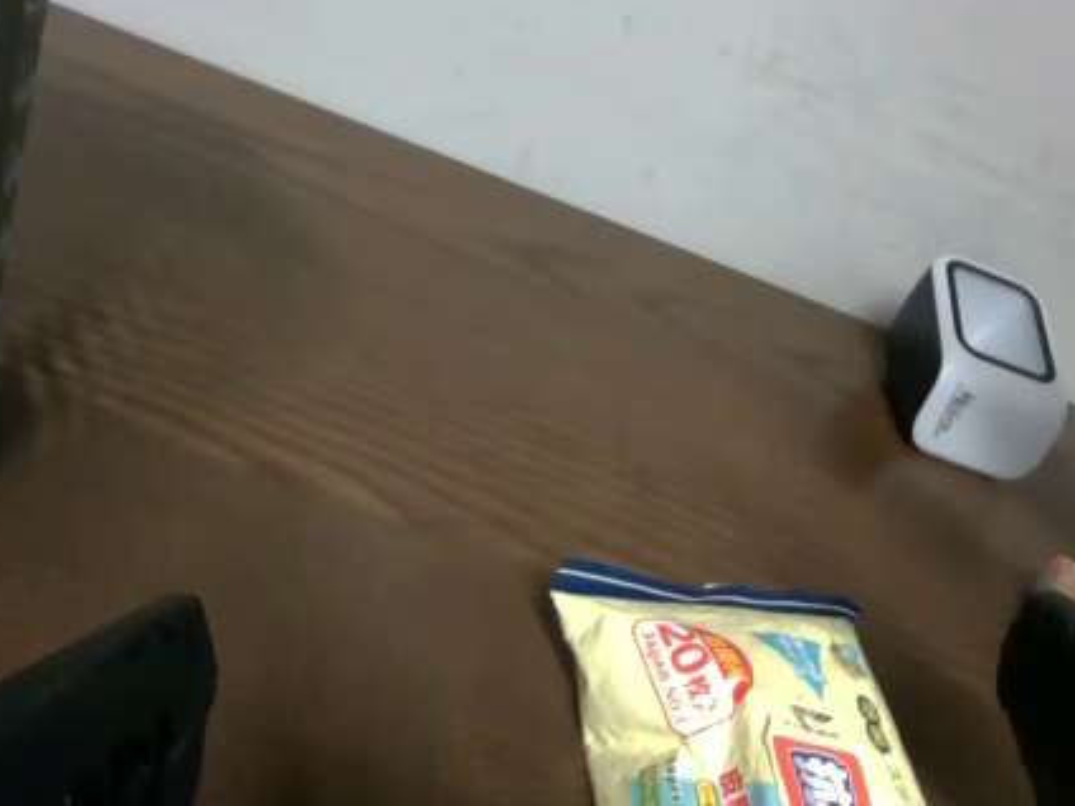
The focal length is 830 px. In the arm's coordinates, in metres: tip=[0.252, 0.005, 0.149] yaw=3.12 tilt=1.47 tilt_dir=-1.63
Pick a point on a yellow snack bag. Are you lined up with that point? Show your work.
Yellow snack bag: at (733, 713)
Where the gripper would land if lowered vertically: below the image
Gap right in the image ≈ 0.095 m
Gap up in the image ≈ 0.092 m
Image right, in the arm's axes = (cos(yaw), sin(yaw)) = (cos(3.12), sin(3.12)) = (-1.000, 0.022)
Image up, in the arm's axes = (-sin(yaw), cos(yaw)) = (-0.022, -1.000)
Move = gap right * image right + gap up * image up = 0.095 * (-1.000, 0.022) + 0.092 * (-0.022, -1.000) = (-0.097, -0.090) m
New position = tip + move = (0.252, 0.005) + (-0.097, -0.090) = (0.155, -0.085) m
Distance to move = sqrt((-0.097)^2 + (-0.090)^2) = 0.132 m
Lined up (within 0.02 m)? 0.132 >= 0.02, so no
